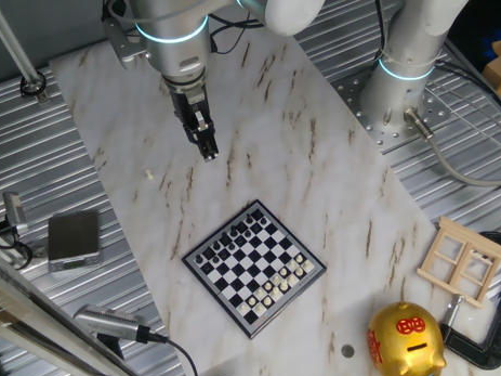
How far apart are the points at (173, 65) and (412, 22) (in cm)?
49.1
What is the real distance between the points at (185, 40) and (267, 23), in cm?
12.8
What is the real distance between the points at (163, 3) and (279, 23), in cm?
14.6
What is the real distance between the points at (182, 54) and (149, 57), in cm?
5.9
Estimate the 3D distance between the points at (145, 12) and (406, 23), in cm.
54.2
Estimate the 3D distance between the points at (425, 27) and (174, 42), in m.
0.510
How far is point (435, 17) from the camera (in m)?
0.918
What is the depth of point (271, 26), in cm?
64.0
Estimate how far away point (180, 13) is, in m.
0.642
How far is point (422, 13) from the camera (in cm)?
91.6
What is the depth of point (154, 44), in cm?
69.7
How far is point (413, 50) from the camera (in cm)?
100.5
